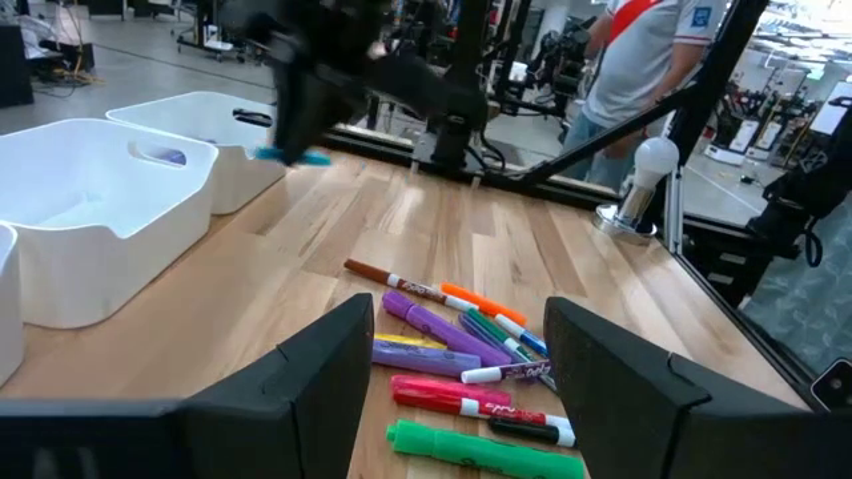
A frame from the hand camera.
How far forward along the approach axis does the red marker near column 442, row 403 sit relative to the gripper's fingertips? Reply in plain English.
Along the tool axis, the red marker near column 442, row 403 sits beyond the tool tip by 13.8 cm.

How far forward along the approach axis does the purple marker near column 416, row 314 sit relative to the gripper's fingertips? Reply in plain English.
Along the tool axis, the purple marker near column 416, row 314 sits beyond the tool tip by 22.5 cm.

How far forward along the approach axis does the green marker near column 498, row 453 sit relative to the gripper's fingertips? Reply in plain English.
Along the tool axis, the green marker near column 498, row 453 sits beyond the tool tip by 10.1 cm.

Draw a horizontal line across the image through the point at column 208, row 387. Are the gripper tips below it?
No.

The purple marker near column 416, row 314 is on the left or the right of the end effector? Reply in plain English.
Compared with the jaws, the purple marker near column 416, row 314 is off to the left.

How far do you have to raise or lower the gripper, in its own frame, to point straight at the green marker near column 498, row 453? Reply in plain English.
The up/down offset of the green marker near column 498, row 453 from the tool axis, in the end effector's frame, is 14.9 cm down.

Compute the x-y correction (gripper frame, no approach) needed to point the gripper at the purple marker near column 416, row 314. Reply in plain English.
The in-plane displacement from the gripper axis to the purple marker near column 416, row 314 amounts to 2.2 cm left and 12.5 cm down.

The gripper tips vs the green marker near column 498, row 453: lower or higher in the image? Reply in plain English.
The gripper tips are higher in the image.

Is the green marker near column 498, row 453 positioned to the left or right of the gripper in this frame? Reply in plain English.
For alignment with the green marker near column 498, row 453, the direction of travel is right.

